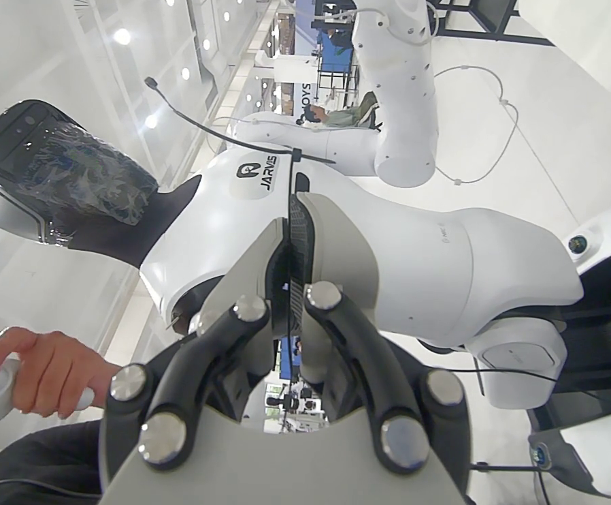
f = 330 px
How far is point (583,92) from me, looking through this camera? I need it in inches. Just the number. 51.5
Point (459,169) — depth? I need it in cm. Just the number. 219.8
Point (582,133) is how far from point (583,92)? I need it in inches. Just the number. 7.1
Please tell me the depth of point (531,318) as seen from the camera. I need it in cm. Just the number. 51.9
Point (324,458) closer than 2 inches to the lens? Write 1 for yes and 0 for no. 0
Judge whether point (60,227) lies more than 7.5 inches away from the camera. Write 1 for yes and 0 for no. 1
